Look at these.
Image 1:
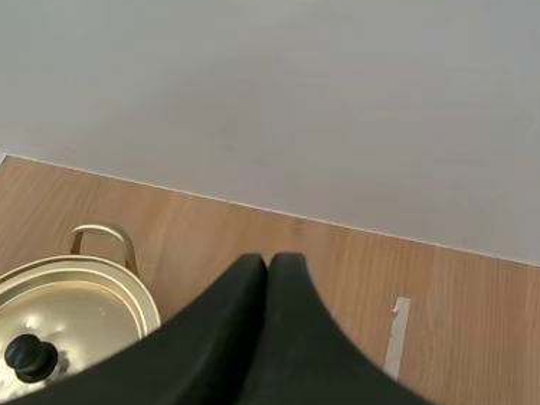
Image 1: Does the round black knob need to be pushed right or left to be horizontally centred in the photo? right
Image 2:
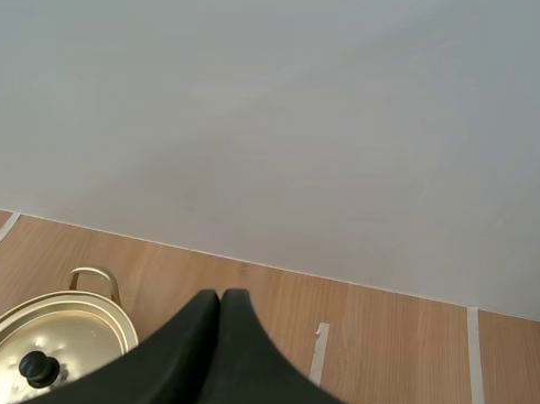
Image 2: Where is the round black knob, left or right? left
